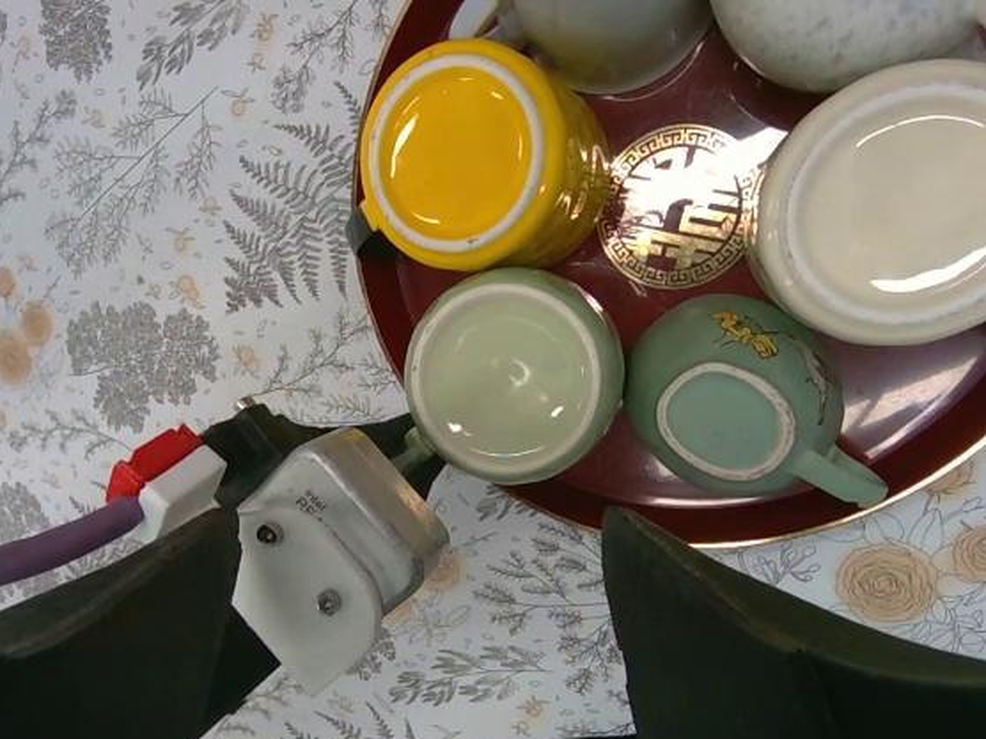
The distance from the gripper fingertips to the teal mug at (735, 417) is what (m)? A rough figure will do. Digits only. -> 0.17
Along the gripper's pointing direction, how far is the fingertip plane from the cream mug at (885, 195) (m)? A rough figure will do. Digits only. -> 0.11
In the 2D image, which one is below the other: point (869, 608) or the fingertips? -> point (869, 608)
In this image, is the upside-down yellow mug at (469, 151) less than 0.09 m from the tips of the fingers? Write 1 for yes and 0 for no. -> 0
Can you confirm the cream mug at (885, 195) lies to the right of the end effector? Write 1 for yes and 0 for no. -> 1
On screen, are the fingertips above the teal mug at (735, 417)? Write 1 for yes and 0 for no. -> 0
